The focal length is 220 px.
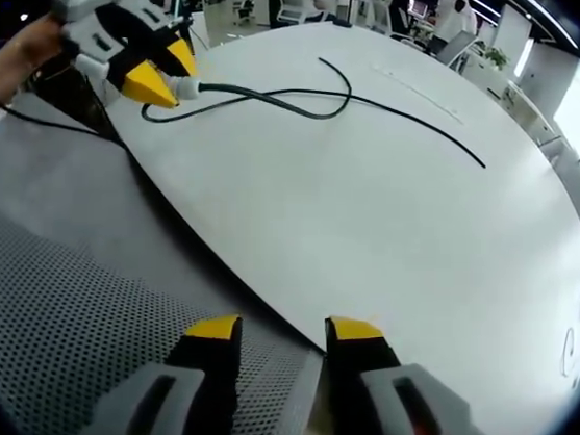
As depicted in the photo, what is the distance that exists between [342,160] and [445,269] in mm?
196

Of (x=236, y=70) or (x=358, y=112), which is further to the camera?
(x=236, y=70)

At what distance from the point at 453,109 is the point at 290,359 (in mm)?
647

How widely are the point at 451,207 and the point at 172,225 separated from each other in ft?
1.246

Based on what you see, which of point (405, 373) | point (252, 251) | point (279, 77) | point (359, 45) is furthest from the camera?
point (359, 45)

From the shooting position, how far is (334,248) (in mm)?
225

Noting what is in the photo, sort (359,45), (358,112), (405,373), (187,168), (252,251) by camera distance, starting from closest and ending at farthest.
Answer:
(405,373), (252,251), (187,168), (358,112), (359,45)

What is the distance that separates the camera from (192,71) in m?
0.137

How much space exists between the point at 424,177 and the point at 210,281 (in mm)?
317

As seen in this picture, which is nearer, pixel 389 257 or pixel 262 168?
pixel 389 257

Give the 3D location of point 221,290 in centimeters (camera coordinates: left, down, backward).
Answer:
(6.8, 7.3, -20.2)

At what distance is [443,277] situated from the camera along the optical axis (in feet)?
0.692

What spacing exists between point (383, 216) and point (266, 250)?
0.142 metres

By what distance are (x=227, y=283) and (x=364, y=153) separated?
24.8 cm

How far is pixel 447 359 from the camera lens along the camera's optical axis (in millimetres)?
162

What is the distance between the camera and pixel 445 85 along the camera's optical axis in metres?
0.495

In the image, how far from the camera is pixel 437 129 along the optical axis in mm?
349

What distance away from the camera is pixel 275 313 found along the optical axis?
0.197m

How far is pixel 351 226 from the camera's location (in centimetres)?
23.8

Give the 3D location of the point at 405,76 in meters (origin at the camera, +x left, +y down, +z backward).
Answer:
(-0.329, -0.403, -0.467)

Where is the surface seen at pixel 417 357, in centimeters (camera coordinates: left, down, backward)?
(-13.5, 14.6, -16.8)

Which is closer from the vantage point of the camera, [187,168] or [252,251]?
[252,251]

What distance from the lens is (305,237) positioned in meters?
0.230
